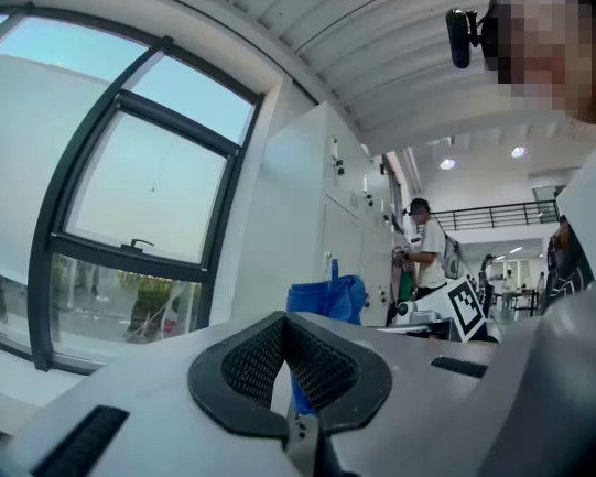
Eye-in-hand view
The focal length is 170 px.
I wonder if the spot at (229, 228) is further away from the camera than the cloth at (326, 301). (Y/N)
Y.
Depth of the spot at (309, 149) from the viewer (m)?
0.580 metres.
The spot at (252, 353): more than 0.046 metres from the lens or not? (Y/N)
Y.
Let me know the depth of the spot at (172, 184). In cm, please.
77.1 centimetres.
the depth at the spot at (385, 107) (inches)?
53.4 inches.
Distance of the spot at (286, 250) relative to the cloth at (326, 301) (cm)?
39.7 centimetres.
